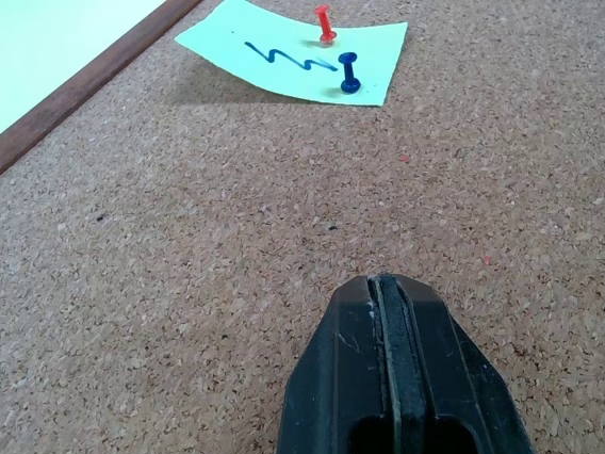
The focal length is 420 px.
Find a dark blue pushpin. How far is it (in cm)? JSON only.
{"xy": [348, 73], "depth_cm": 15.3}
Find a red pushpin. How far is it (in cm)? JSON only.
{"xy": [322, 17], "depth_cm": 17.0}
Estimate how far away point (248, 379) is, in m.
0.101
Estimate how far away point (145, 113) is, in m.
0.168
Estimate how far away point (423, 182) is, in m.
0.128
